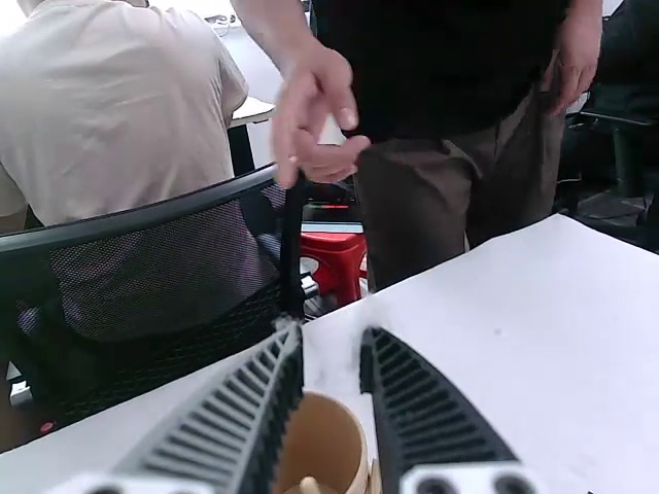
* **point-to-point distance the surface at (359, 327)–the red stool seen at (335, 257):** 878 mm
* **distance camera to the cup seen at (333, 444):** 278 mm
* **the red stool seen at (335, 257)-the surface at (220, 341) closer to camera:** the surface at (220, 341)
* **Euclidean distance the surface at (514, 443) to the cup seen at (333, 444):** 230 mm
